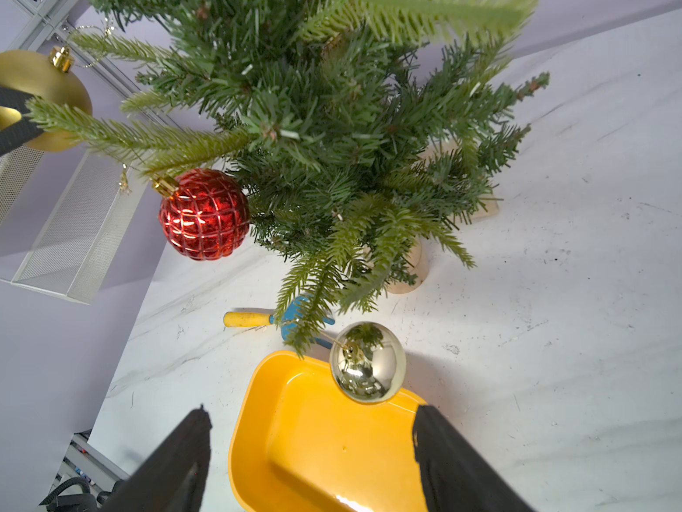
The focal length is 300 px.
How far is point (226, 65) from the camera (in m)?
0.14
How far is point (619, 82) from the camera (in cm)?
37.5
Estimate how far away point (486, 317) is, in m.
0.35
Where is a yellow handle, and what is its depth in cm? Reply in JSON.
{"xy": [233, 319], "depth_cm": 53.0}
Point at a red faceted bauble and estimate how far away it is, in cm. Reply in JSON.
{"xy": [204, 216], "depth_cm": 17.9}
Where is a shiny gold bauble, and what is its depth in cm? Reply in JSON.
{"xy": [23, 70], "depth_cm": 18.7}
